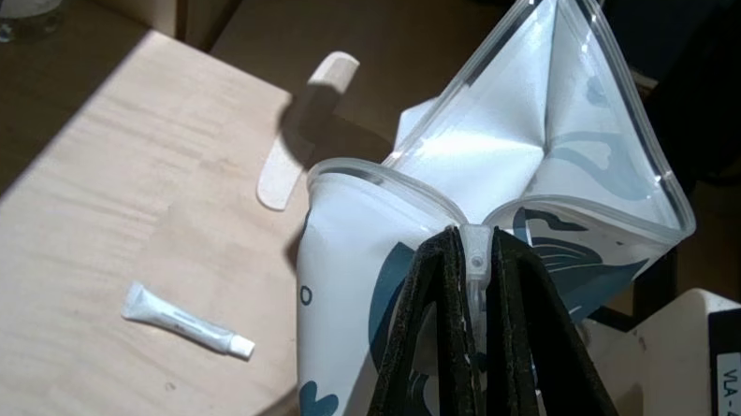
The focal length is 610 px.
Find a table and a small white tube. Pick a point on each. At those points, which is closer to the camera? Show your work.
Table: pixel (9, 413), depth ≈ 28.4 cm
Small white tube: pixel (187, 321), depth ≈ 32.6 cm
Comparison: 28.4 < 32.6
Closer: table
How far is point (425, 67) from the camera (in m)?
1.694
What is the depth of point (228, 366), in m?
0.333
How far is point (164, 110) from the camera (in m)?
0.397
